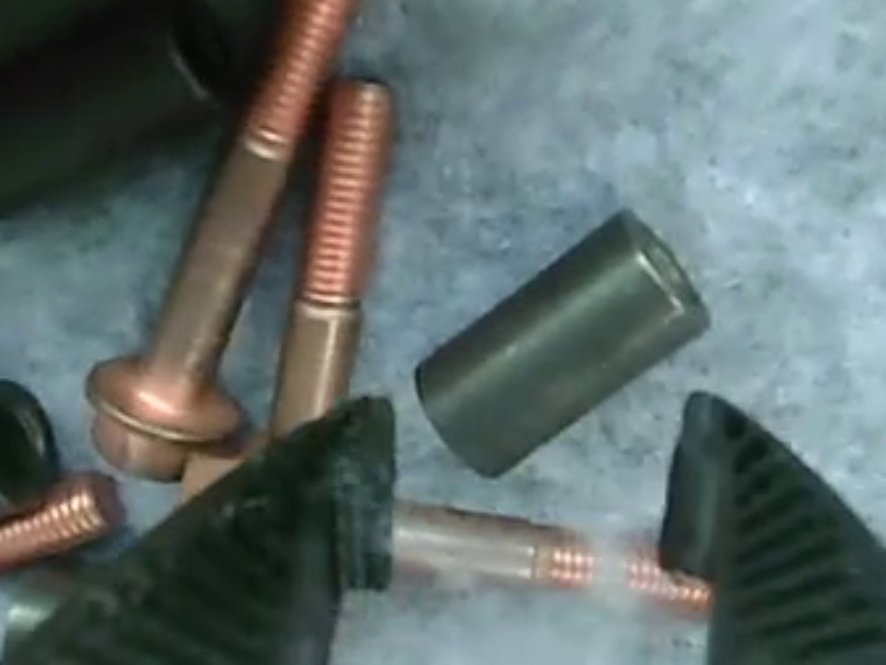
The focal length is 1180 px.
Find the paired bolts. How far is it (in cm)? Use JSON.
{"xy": [245, 198], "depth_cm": 15.0}
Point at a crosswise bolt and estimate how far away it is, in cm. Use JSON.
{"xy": [524, 561], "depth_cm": 16.2}
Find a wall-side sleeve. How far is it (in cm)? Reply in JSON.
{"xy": [72, 119], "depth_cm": 14.2}
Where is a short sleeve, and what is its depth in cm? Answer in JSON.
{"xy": [558, 343], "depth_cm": 14.5}
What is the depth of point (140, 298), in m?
0.16
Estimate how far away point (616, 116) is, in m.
0.15
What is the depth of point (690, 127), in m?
0.15
